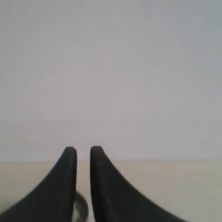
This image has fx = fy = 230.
Relative to the gripper's fingertips, the steel bowl at x=82, y=210 is positioned 0 centimeters left, 33 centimeters down and 29 centimeters forward.
